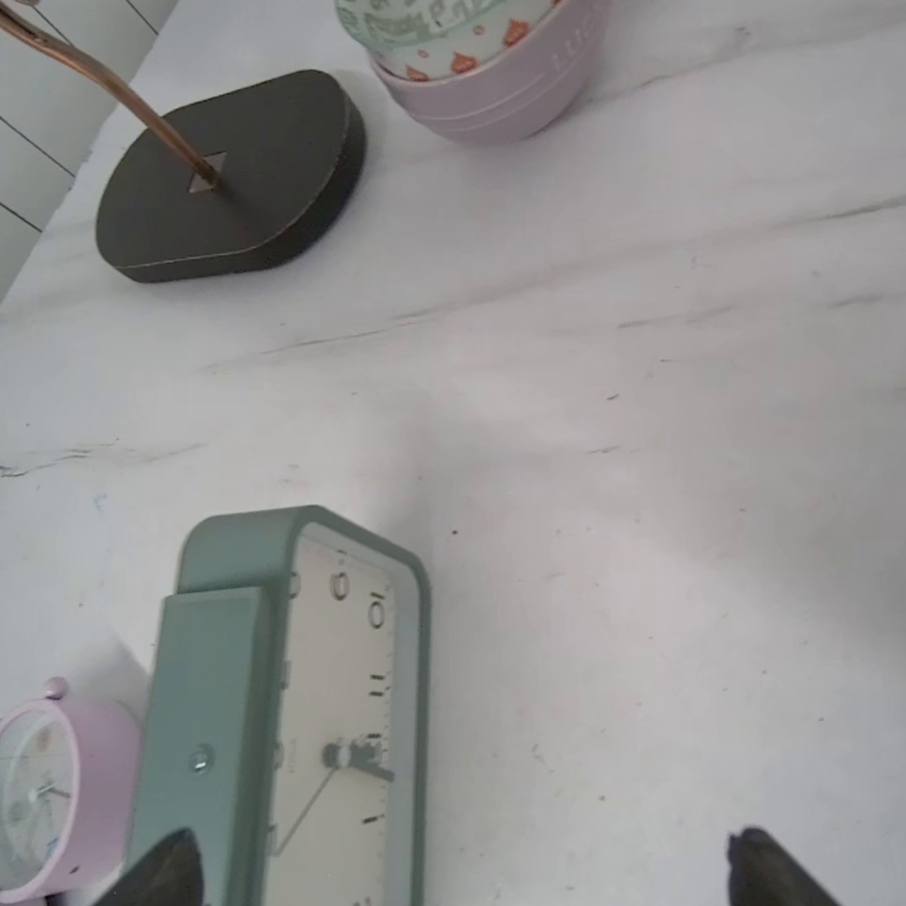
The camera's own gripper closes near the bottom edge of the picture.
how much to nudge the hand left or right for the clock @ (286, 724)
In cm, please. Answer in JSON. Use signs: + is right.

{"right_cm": -5.4}

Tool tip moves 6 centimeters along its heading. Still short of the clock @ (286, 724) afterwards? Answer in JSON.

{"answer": true}

